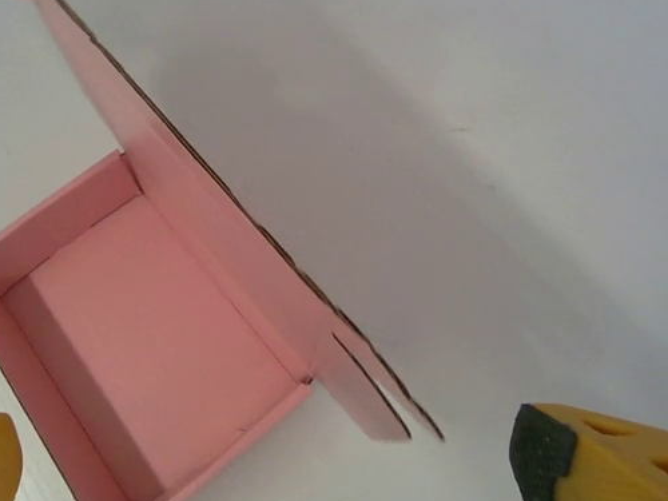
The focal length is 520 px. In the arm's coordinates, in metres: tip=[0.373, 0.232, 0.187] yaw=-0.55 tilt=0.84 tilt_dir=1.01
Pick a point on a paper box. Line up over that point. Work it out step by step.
Paper box: at (154, 333)
Where the gripper would land: (269, 445)
Offset right in the image ≈ -0.059 m
Offset up in the image ≈ 0.056 m
Image right, in the arm's axes = (cos(yaw), sin(yaw)) = (cos(-0.55), sin(-0.55)) = (0.853, -0.523)
Image up, in the arm's axes = (-sin(yaw), cos(yaw)) = (0.523, 0.853)
Move = offset right × image right + offset up × image up = -0.059 × (0.853, -0.523) + 0.056 × (0.523, 0.853) = (-0.021, 0.079) m
Goal = tip + move = (0.373, 0.232) + (-0.021, 0.079) = (0.352, 0.311) m
Length of the move = √((-0.021)² + 0.079²) = 0.082 m
Lined up before the move (within 0.02 m)? 0.082 ≥ 0.02, so no
